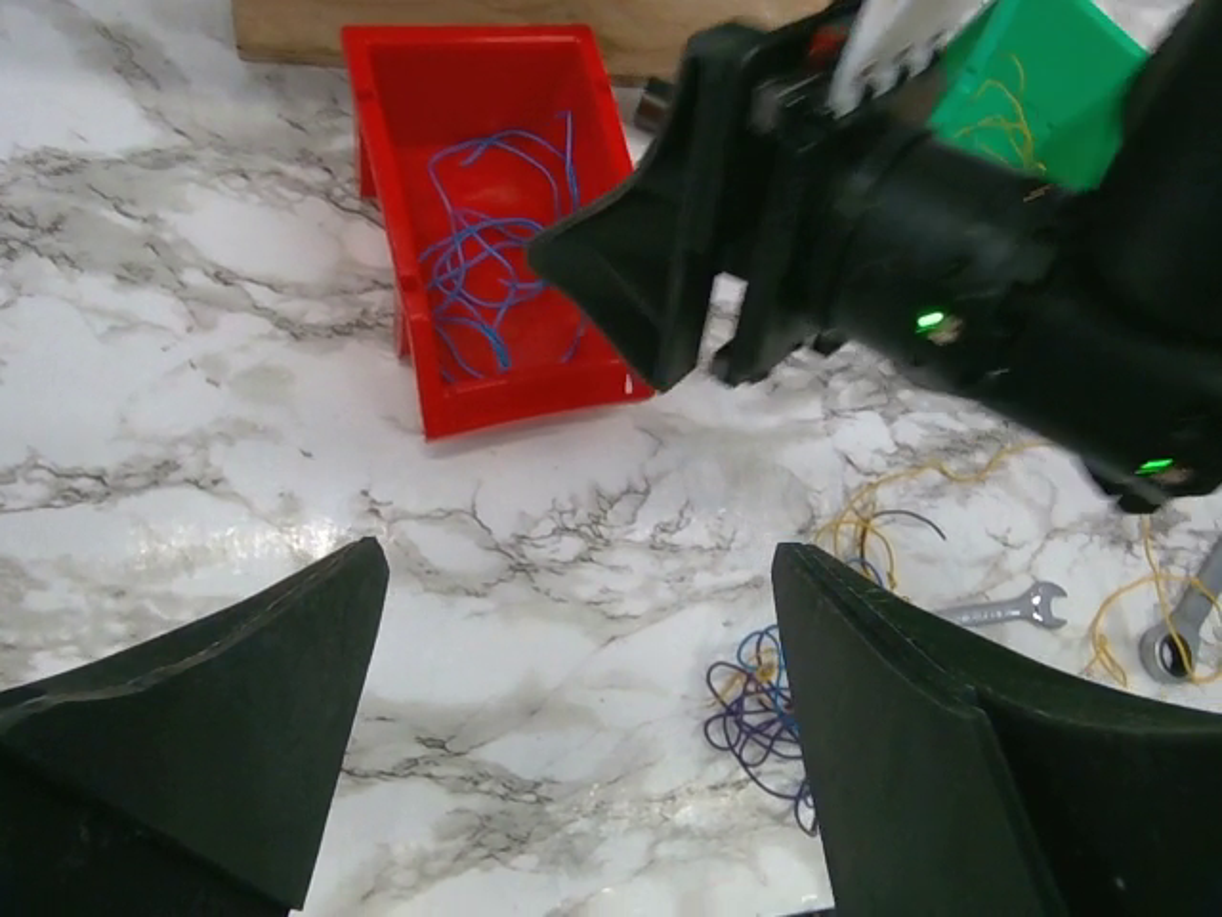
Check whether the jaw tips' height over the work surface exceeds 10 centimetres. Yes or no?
yes
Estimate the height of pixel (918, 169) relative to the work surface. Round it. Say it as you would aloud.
twenty-five centimetres
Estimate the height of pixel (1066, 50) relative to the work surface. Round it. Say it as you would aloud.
six centimetres
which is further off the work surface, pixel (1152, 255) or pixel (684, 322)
pixel (1152, 255)
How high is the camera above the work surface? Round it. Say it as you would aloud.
thirty-eight centimetres
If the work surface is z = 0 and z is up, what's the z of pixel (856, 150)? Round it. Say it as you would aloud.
twenty-four centimetres
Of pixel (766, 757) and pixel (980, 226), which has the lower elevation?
pixel (766, 757)
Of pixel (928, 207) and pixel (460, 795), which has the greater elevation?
pixel (928, 207)
